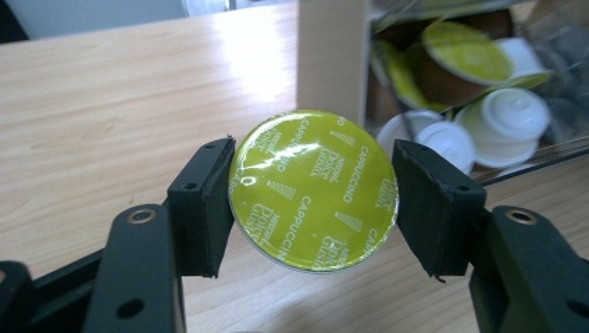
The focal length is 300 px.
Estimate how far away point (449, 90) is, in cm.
17.0
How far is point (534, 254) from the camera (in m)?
0.057
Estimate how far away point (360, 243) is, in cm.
7.8
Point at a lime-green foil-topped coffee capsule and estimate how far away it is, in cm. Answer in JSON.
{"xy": [313, 194], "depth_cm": 8.0}
